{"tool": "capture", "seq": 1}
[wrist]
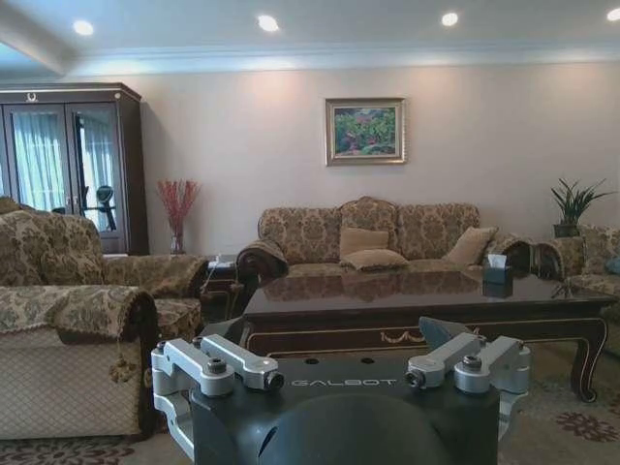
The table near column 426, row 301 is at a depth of 5.8 feet.
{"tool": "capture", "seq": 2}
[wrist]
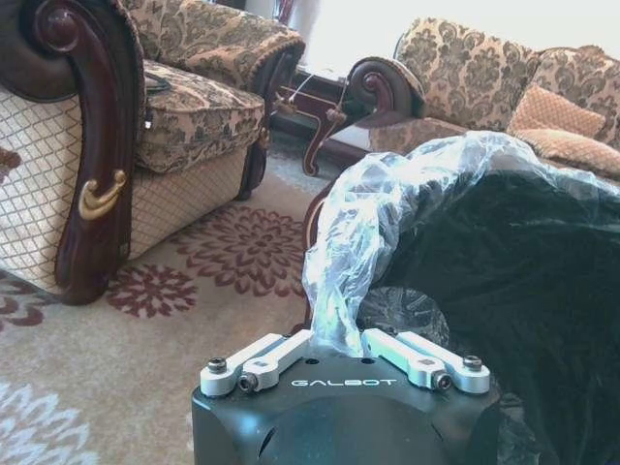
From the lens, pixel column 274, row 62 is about 4.3 feet away.
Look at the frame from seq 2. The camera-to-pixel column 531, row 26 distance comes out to 7.4 feet.
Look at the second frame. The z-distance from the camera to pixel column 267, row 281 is 3.7 feet.
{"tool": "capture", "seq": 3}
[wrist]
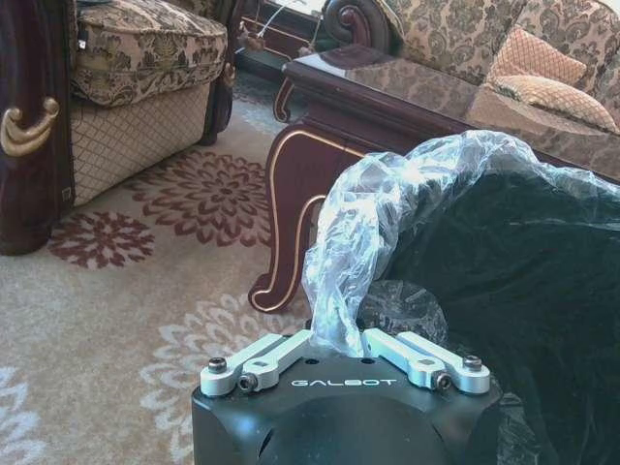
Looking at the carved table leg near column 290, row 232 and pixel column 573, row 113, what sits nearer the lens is the carved table leg near column 290, row 232.
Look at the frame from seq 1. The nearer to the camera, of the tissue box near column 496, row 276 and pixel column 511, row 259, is the tissue box near column 496, row 276.
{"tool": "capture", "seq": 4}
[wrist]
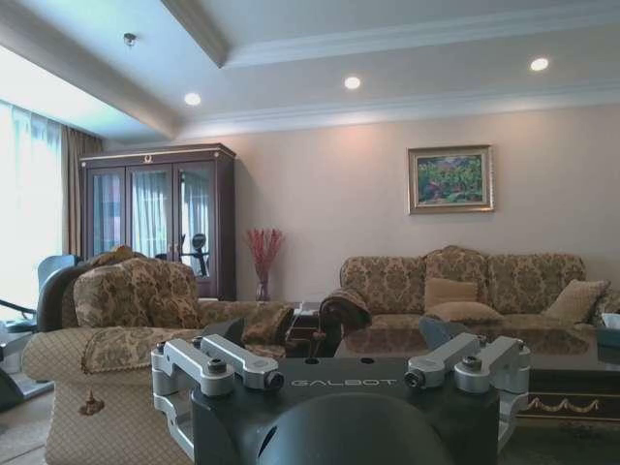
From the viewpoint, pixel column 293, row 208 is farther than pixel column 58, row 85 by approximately 3.6 feet.
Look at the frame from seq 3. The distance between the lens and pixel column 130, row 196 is 3.4 feet.
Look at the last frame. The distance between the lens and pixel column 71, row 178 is 12.9 feet.
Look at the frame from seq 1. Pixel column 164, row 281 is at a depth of 7.5 feet.
